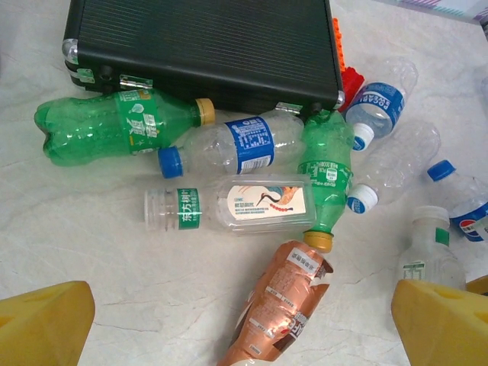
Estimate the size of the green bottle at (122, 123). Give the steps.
Actual size ≈ 15.3 cm
Edges: (46, 135), (213, 111)
Apparent size = √((213 - 46)² + (135 - 111)²) = 169 px
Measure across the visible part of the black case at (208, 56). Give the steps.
Actual size ≈ 29.3 cm
Edges: (65, 56), (336, 56)
Apparent size = 336 - 65 = 271 px
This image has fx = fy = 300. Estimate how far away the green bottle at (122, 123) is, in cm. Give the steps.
Distance from the camera = focal length · actual size / apparent size = 300 · 15.3 / 169 = 27.2 cm
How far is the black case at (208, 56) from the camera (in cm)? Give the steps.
Distance from the camera = focal length · actual size / apparent size = 300 · 29.3 / 271 = 32.4 cm
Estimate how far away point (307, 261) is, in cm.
27.4
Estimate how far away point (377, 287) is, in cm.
36.1
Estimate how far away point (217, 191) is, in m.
0.276
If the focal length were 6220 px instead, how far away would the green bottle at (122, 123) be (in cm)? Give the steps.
Distance from the camera = focal length · actual size / apparent size = 6220 · 15.3 / 169 = 563.1 cm
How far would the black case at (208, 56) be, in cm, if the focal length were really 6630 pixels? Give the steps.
Distance from the camera = focal length · actual size / apparent size = 6630 · 29.3 / 271 = 716.8 cm
